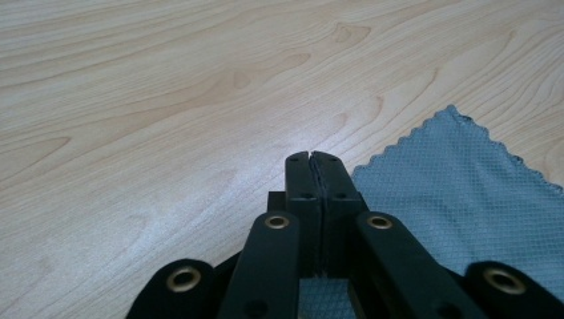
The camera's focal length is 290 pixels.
* **the point at [548, 274] z distance from camera (centimetres):** 15.6
* **range the point at [548, 274] to the point at [212, 145] (centimetres):** 19.9
* **distance between the point at [334, 128] and the point at [60, 122] (centimetres):** 16.1
* **camera range to the point at [212, 145] (centimetres):** 16.8
* **sensor-to-point at [444, 116] distance (centimetres):** 20.3
* **range the point at [444, 116] to the point at [398, 64] (centimetres):** 5.5
